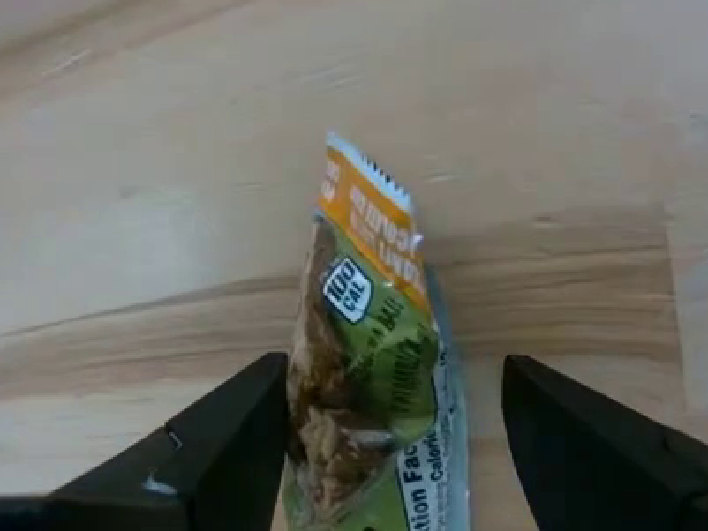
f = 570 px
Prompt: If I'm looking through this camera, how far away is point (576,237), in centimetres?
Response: Around 10.1 centimetres.

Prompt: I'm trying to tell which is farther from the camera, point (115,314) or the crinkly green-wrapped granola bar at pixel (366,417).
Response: Point (115,314).

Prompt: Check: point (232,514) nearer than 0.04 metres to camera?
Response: No

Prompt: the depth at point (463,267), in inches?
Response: Close to 4.2 inches.

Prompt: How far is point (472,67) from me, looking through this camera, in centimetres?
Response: About 9.5 centimetres from the camera.

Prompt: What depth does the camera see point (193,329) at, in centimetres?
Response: Maybe 12.2 centimetres.

